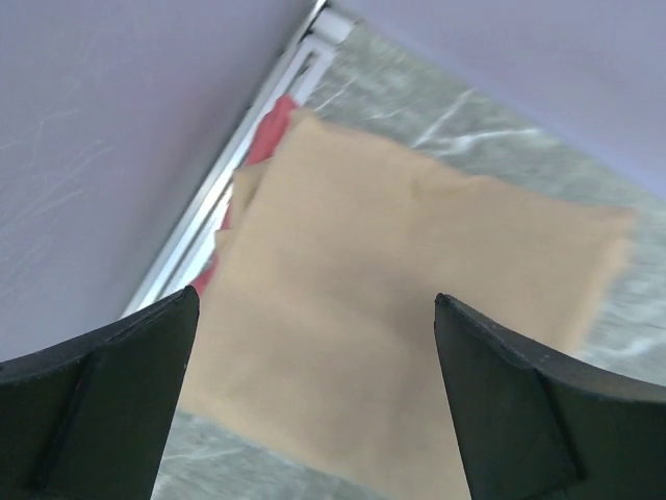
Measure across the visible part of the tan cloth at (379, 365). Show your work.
Actual span ≈ 21.4 cm
Edges: (337, 474), (456, 171)
Apparent span = √((456 - 337)² + (474 - 171)²) = 326 px
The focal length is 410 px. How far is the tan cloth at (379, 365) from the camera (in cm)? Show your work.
Depth = focal length · actual span / apparent span = 410 · 21.4 / 326 = 26.9 cm
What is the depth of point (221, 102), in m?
0.317
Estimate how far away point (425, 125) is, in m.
0.339
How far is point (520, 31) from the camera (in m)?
0.271
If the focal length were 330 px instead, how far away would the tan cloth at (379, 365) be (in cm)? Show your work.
Depth = focal length · actual span / apparent span = 330 · 21.4 / 326 = 21.7 cm
